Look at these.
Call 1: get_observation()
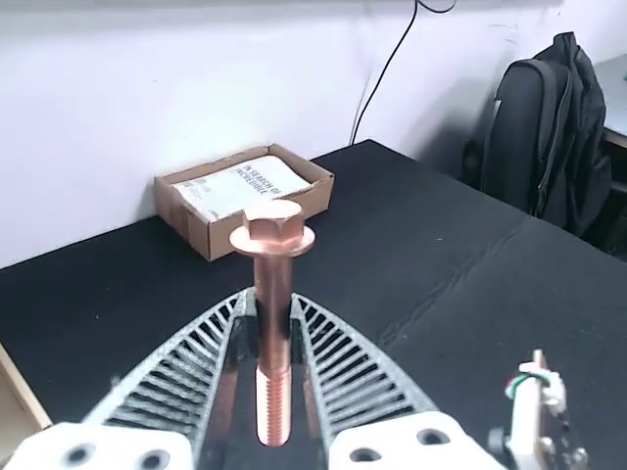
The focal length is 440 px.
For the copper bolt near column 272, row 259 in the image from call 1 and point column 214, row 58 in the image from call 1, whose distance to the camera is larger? point column 214, row 58 in the image from call 1
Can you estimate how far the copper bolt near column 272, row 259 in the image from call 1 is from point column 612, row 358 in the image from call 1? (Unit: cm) approx. 45.9 centimetres
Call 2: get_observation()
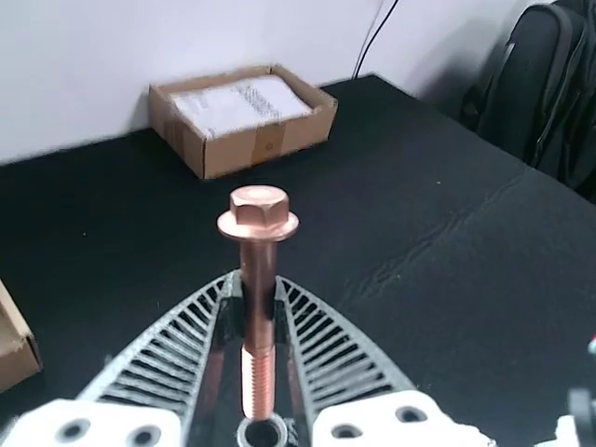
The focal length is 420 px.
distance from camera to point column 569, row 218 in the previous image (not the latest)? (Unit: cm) approx. 104.4 centimetres
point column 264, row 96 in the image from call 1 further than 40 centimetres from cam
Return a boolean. true
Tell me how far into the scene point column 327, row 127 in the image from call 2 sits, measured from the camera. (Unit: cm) approx. 51.2 centimetres
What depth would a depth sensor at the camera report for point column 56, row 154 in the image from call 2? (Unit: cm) approx. 41.1 centimetres
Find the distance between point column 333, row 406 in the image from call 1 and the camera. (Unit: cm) approx. 8.7 centimetres
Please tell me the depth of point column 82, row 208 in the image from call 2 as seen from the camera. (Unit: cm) approx. 36.6 centimetres
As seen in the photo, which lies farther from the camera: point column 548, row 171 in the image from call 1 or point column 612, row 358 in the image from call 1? point column 548, row 171 in the image from call 1
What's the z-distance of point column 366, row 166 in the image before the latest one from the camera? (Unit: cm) approx. 70.3 centimetres
